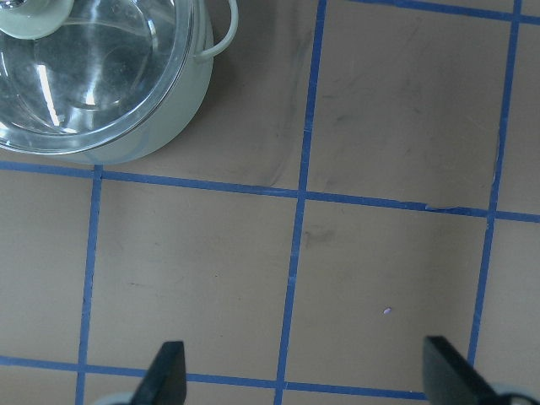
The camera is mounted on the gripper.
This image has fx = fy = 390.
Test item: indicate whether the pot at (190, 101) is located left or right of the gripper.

left

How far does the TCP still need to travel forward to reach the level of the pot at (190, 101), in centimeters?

23.9 cm

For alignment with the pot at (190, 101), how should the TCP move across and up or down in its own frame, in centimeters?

left: 9.4 cm, up: 13.7 cm

